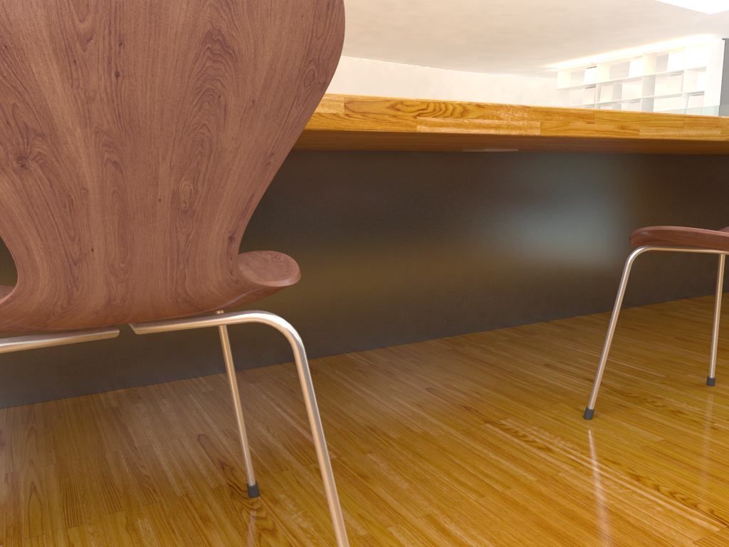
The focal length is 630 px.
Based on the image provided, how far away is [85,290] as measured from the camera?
53 cm

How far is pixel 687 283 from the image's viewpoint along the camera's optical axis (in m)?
2.46

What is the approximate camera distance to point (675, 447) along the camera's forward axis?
1.15m

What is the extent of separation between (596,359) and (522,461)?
69 cm

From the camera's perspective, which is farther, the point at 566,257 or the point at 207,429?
the point at 566,257

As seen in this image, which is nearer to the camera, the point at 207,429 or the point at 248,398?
the point at 207,429

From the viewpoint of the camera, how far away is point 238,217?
1.90 feet

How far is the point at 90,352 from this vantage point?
144 cm

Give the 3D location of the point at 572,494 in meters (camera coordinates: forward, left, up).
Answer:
(0.99, -0.33, -0.35)

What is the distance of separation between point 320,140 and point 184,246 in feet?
2.05

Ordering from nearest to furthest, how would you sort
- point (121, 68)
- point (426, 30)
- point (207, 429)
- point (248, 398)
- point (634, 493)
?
1. point (121, 68)
2. point (634, 493)
3. point (207, 429)
4. point (248, 398)
5. point (426, 30)

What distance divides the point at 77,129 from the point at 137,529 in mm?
637

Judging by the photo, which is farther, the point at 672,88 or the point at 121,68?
the point at 672,88

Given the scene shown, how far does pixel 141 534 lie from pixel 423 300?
113 centimetres

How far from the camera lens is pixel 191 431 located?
1.24 metres

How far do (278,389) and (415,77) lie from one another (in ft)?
35.1

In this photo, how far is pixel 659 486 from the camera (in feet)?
3.33

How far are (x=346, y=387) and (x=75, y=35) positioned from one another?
112 centimetres

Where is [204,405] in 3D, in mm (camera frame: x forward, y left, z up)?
(1376, 348, -288)

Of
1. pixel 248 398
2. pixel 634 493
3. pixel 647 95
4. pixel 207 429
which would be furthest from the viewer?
pixel 647 95

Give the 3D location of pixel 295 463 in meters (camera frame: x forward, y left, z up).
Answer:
(1.10, 0.12, -0.33)

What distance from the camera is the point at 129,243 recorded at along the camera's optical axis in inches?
21.1

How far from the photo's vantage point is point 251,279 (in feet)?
2.00
